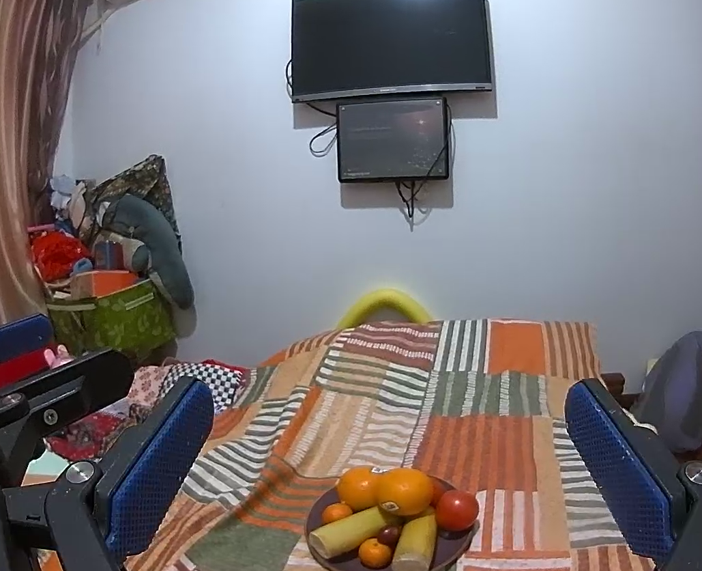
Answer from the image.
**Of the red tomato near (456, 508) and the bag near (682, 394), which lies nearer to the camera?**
red tomato

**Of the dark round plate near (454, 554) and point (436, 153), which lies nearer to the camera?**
dark round plate near (454, 554)

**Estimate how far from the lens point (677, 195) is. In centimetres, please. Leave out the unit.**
122.2

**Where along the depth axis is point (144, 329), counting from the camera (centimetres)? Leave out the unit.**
161.9

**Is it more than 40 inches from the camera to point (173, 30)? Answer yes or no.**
yes

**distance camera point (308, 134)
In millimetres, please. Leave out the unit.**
1528

